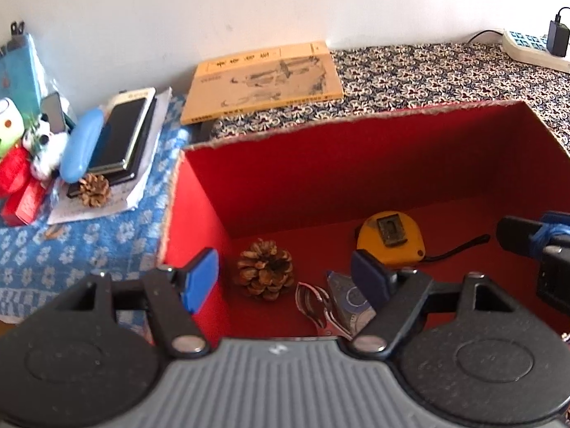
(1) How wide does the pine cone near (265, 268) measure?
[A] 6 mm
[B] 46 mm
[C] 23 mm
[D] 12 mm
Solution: [B] 46 mm
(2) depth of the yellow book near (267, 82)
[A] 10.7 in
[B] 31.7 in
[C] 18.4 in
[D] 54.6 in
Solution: [C] 18.4 in
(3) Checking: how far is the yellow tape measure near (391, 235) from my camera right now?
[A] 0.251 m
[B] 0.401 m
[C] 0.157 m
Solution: [A] 0.251 m
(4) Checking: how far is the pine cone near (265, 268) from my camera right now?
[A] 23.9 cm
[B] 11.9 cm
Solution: [A] 23.9 cm
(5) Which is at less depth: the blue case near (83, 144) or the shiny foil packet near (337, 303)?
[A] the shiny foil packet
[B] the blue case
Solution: [A] the shiny foil packet
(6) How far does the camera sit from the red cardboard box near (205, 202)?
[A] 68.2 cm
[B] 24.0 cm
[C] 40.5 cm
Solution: [B] 24.0 cm
